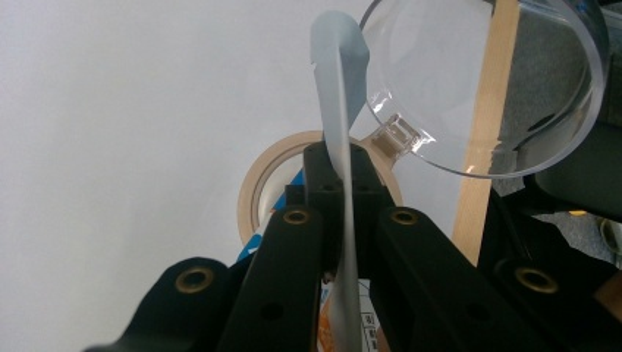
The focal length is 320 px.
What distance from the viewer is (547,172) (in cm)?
30.7

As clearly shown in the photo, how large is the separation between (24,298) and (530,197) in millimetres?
552

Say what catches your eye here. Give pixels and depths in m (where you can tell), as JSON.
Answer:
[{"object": "thin pale blue strip", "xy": [338, 138]}, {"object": "white table", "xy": [110, 147], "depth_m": 0.236}, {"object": "clear plastic cup-like container", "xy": [499, 88]}]

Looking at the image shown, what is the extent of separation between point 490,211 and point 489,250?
55 mm

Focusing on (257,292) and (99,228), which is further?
(99,228)

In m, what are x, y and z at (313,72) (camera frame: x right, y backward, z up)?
(0.002, -0.265, 0.086)

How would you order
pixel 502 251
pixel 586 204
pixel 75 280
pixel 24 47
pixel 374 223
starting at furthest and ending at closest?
pixel 502 251 → pixel 586 204 → pixel 24 47 → pixel 75 280 → pixel 374 223

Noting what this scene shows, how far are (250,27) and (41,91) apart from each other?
16.6 centimetres

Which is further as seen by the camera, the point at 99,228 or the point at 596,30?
the point at 99,228

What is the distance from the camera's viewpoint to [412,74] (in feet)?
0.904

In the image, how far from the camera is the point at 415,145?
142 millimetres

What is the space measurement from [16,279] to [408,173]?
0.291 m

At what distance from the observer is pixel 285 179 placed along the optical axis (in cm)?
15.6

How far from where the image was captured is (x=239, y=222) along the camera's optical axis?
0.146m

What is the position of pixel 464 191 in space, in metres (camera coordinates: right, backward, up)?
(0.128, -0.266, -0.012)

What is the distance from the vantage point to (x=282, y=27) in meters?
0.268

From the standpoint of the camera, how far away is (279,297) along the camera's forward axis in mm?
55

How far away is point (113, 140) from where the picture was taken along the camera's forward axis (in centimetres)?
23.7
